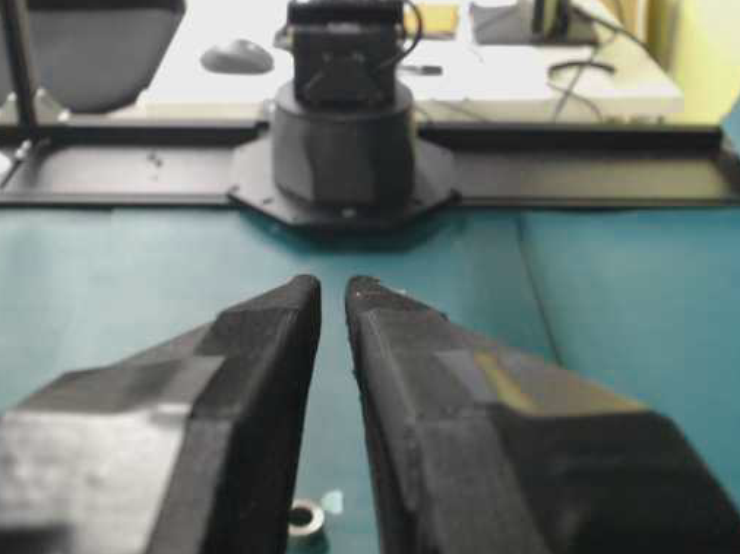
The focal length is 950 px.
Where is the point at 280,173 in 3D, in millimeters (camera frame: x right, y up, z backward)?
(-76, 88, -802)

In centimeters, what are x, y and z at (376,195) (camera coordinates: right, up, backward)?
(0.5, 6.7, -78.0)

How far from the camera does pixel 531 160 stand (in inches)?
36.19

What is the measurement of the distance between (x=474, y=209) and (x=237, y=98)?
42.7cm

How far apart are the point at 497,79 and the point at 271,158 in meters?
0.407

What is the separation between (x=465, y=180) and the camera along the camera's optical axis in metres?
0.876

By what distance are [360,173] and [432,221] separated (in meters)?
0.082

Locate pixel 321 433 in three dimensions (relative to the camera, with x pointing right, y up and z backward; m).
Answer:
(-0.029, -0.094, -0.572)

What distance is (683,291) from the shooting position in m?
0.717

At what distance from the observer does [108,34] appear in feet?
6.262

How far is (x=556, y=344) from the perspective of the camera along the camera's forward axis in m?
0.657

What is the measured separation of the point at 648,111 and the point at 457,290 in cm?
54.4

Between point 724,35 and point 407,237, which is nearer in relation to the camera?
point 407,237

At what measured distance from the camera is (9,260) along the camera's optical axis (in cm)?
74.2

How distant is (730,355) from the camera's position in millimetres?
648

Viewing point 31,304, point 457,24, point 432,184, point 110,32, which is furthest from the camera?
point 110,32

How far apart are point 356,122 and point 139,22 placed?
138.6 centimetres

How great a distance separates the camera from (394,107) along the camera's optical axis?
752mm

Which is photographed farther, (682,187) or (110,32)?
(110,32)

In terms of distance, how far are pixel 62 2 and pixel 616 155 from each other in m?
1.476

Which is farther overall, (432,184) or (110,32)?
(110,32)

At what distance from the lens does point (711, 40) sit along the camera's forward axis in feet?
5.547

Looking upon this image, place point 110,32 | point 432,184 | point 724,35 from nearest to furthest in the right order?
point 432,184, point 724,35, point 110,32
